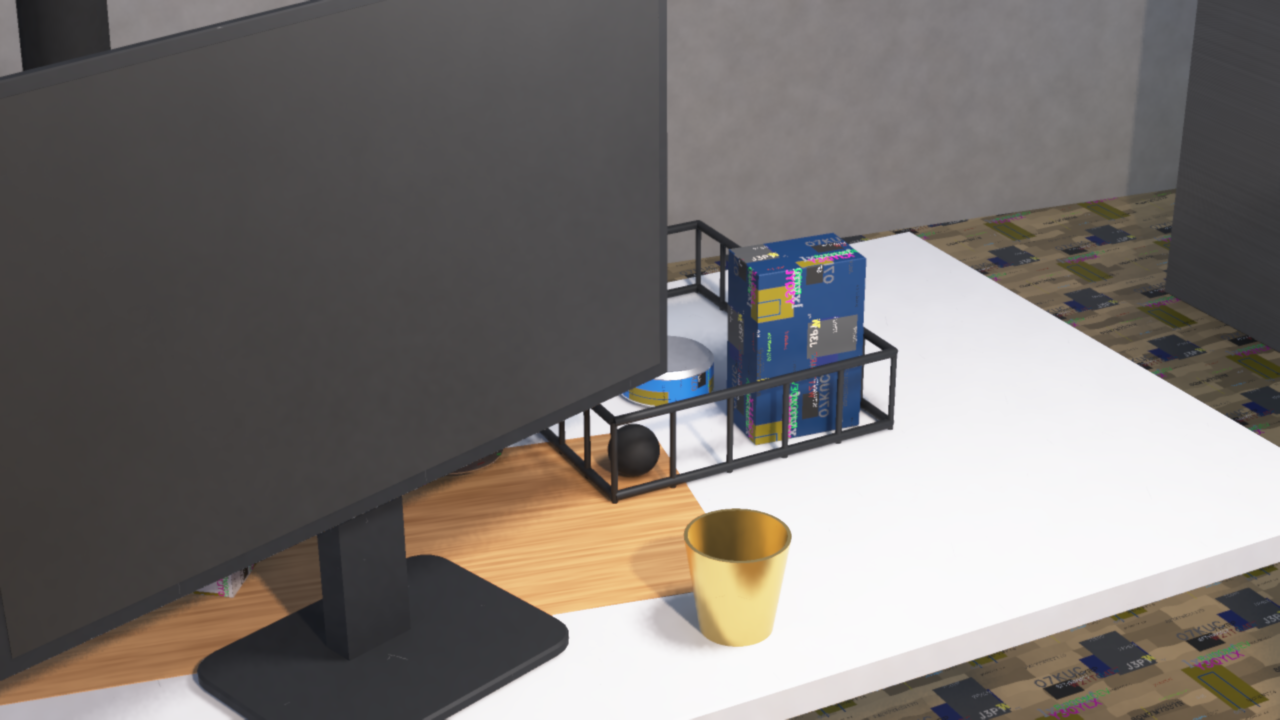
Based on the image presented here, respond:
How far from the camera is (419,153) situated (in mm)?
1283

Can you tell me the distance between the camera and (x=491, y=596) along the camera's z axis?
146.2 cm

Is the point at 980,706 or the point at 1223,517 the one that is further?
the point at 980,706

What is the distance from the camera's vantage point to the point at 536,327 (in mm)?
1411

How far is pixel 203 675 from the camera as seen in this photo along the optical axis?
137.4 cm

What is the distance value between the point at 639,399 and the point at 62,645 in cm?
66.7

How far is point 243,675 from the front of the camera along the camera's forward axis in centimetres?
137.4

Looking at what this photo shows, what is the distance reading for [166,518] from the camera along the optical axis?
4.009 feet

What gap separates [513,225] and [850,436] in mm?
448

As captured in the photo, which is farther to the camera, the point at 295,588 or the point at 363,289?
the point at 295,588

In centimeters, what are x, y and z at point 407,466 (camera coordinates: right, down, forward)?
(-15.6, 7.2, 135.9)

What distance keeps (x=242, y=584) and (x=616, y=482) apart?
30.1 cm

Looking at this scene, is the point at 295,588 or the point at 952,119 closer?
the point at 295,588

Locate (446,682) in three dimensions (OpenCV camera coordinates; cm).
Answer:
(-13.1, 21.8, 136.5)

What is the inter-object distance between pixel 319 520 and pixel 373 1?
338 mm

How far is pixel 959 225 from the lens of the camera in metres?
4.448

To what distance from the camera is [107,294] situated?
1.143 meters
